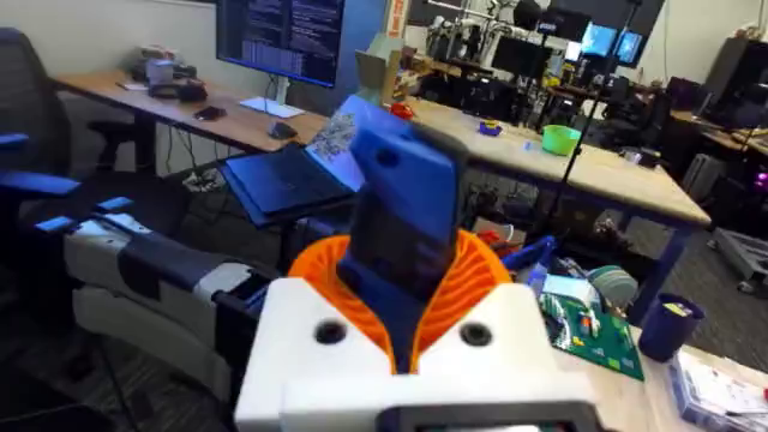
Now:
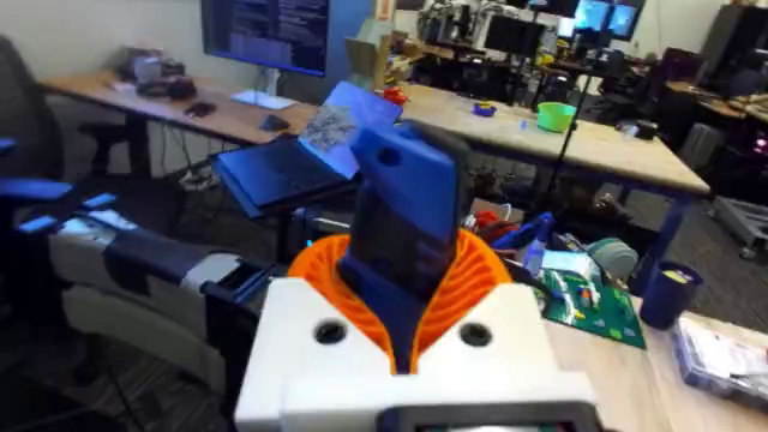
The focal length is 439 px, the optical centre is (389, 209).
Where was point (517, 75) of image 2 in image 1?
[524, 95]
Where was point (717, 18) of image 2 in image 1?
[722, 51]
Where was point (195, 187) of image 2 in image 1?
[198, 189]
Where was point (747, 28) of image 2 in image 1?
[749, 62]
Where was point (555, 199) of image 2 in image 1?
[556, 223]
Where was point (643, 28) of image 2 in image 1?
[649, 56]
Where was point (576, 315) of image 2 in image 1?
[575, 342]
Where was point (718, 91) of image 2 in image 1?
[721, 123]
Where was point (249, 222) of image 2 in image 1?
[252, 228]
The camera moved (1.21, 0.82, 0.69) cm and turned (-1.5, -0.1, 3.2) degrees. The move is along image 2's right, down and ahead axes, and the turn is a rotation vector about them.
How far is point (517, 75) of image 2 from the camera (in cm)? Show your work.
In image 1: (524, 95)
Lens distortion: small
Without the rotation = (524, 95) rotated by (1.5, 0.1, -3.2) degrees = (519, 75)
Disparity in x = 519 - 517 = 2 px, too small to triangulate
Depth by eye ≈ 466.9 cm
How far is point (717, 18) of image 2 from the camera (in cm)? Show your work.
In image 1: (722, 51)
Lens distortion: small
Without the rotation = (722, 51) rotated by (1.5, 0.1, -3.2) degrees = (717, 19)
Disparity in y = 19 - 18 = 1 px, too small to triangulate
Depth by eye ≈ 612.3 cm
